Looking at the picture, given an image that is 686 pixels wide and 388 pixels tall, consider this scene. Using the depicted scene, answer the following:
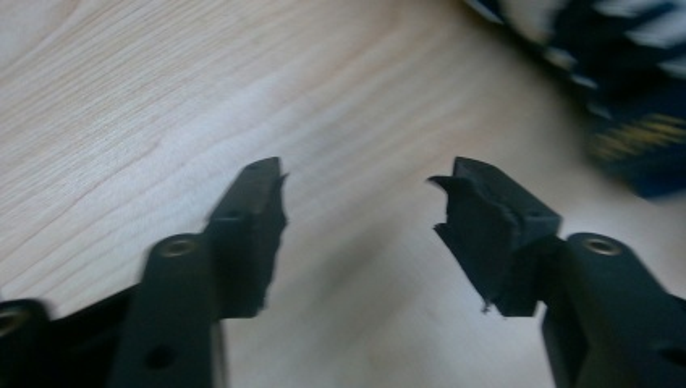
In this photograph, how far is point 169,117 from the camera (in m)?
0.159

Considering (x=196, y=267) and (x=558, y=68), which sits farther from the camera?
(x=558, y=68)

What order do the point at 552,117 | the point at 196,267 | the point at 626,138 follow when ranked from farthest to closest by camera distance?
the point at 552,117
the point at 626,138
the point at 196,267

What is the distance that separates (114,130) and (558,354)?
183mm

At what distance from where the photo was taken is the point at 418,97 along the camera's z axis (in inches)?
6.21

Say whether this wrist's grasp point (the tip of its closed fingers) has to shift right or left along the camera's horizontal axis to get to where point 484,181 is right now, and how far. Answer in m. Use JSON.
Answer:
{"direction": "right", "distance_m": 0.032}

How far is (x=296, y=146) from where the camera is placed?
6.10 inches

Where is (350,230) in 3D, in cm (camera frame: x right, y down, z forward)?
(0.3, 1.5, 14.7)

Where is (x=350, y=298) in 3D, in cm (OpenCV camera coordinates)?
(0.3, 4.2, 14.1)

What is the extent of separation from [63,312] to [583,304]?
0.179 m

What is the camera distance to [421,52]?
0.162m

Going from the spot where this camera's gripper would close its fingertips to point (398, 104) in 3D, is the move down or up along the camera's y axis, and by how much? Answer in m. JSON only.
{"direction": "up", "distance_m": 0.036}

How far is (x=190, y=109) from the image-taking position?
0.524 feet

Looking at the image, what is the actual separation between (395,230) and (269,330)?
0.213 ft

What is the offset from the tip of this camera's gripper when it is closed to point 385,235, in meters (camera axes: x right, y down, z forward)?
(0.013, 0.022, 0.038)

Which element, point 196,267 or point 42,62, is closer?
point 196,267

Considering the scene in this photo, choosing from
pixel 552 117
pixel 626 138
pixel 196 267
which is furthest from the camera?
pixel 552 117

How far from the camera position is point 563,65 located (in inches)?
5.56

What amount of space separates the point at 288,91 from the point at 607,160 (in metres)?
0.140

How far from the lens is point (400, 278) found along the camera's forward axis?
14.3 centimetres

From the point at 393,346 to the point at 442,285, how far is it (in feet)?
0.101

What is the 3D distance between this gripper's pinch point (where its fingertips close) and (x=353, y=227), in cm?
4.3

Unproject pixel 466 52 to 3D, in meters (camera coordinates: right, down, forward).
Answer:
(0.057, -0.066, 0.162)

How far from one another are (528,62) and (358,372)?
0.154m

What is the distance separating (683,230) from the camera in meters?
0.143

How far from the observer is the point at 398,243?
0.477 feet
